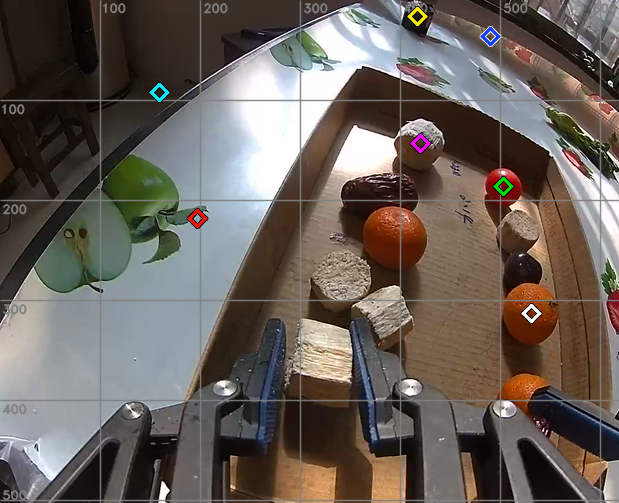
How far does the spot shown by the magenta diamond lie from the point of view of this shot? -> 7.7 inches
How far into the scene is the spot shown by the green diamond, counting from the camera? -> 7.7 inches
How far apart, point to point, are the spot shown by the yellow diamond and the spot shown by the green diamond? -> 19.1 inches
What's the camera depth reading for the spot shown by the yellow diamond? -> 17.8 inches
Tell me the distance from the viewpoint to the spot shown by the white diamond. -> 5.2 inches
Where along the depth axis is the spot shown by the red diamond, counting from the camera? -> 6.5 inches
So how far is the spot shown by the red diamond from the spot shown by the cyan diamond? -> 70.2 inches
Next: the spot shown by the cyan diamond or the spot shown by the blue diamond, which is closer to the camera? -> the spot shown by the blue diamond
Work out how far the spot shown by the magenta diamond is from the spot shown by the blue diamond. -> 22.9 inches
